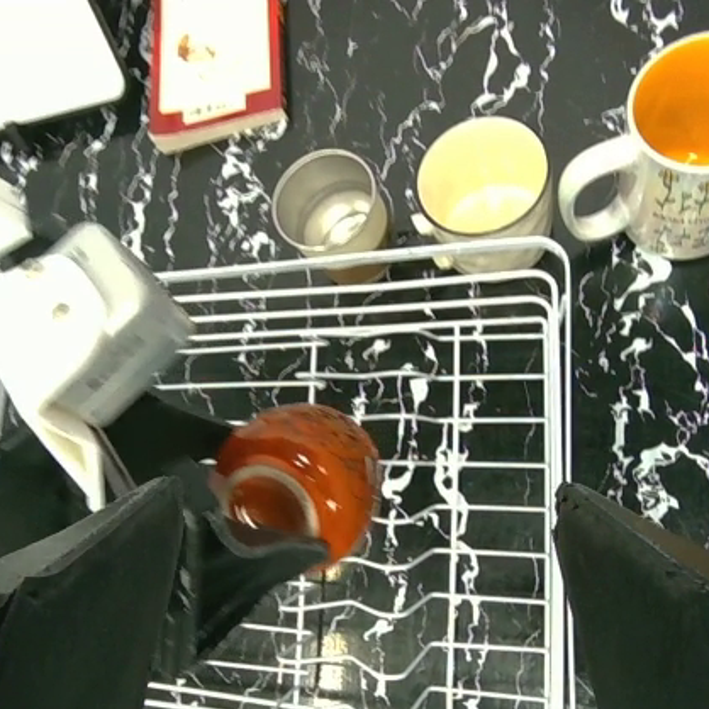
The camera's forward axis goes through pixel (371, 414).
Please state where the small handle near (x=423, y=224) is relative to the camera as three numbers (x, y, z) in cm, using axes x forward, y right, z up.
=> [45.8, 3.6, 13.1]
